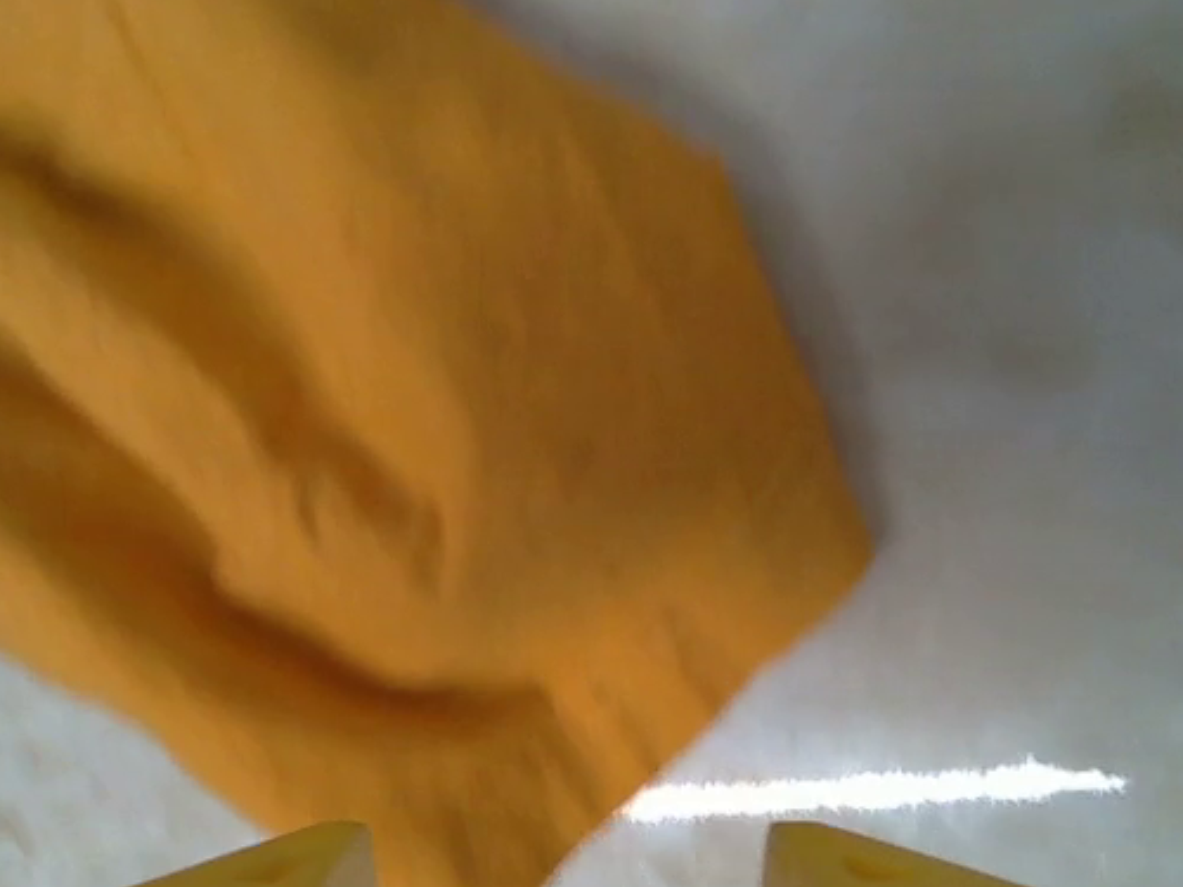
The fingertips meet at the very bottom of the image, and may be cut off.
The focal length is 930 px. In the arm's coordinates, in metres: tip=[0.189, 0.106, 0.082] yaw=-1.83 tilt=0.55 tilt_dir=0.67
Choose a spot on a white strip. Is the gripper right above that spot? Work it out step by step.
White strip: pixel (871, 791)
Where the gripper would land: (750, 679)
Gap right in the image: about 0.019 m
Gap up in the image: about -0.019 m
Image right, in the arm's axes = (cos(yaw), sin(yaw)) = (cos(-1.83), sin(-1.83)) = (-0.256, -0.967)
Image up, in the arm's axes = (-sin(yaw), cos(yaw)) = (0.967, -0.256)
Move = gap right * image right + gap up * image up = 0.019 * (-0.256, -0.967) + (-0.019) * (0.967, -0.256) = (-0.023, -0.014) m
Target = tip + move = (0.189, 0.106) + (-0.023, -0.014) = (0.166, 0.092) m
Distance to move = sqrt((-0.023)^2 + (-0.014)^2) = 0.027 m
Lined up (within 0.02 m)? 0.027 >= 0.02, so no
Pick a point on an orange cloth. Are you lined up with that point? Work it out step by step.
Orange cloth: pixel (296, 365)
Where the gripper would land: (750, 679)
Gap right in the image: about -0.072 m
Gap up in the image: about 0.052 m
Image right, in the arm's axes = (cos(yaw), sin(yaw)) = (cos(-1.83), sin(-1.83)) = (-0.256, -0.967)
Image up, in the arm's axes = (-sin(yaw), cos(yaw)) = (0.967, -0.256)
Move = gap right * image right + gap up * image up = -0.072 * (-0.256, -0.967) + 0.052 * (0.967, -0.256) = (0.069, 0.056) m
Target = tip + move = (0.189, 0.106) + (0.069, 0.056) = (0.258, 0.162) m
Distance to move = sqrt(0.069^2 + 0.056^2) = 0.089 m
Lined up (within 0.02 m)? 0.089 >= 0.02, so no
